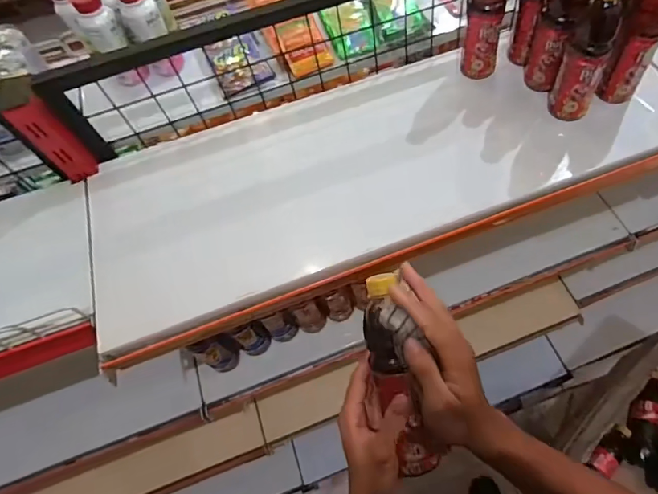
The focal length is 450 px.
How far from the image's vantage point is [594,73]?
54.7 cm

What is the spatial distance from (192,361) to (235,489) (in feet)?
2.472

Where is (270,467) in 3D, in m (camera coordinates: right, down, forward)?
(-0.169, 0.668, 1.370)

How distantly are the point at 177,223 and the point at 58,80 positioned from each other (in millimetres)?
236

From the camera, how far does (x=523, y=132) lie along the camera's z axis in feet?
2.071

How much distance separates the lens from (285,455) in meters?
1.363

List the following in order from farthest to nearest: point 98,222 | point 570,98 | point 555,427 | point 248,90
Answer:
1. point 555,427
2. point 248,90
3. point 98,222
4. point 570,98

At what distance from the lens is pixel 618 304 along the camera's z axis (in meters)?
1.426

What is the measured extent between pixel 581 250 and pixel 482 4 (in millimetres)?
539

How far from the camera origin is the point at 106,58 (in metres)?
0.640

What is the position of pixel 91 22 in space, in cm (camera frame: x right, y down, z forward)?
(-35.0, -33.8, 72.4)

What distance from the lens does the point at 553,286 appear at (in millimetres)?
1146

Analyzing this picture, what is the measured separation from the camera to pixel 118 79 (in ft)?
2.700

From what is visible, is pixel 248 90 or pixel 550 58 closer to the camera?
pixel 550 58

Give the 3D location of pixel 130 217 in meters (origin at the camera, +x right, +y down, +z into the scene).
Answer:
(-0.286, -0.043, 0.697)

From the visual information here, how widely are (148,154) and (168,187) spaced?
0.192ft

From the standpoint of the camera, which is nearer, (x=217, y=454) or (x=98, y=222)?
(x=98, y=222)

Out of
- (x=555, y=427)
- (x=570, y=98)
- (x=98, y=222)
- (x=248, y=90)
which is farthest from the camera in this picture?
(x=555, y=427)

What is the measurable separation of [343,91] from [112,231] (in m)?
0.401

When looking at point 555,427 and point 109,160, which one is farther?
point 555,427

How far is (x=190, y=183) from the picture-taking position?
2.361 ft

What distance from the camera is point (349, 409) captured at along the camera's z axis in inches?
17.48

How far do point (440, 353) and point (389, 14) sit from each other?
0.642m
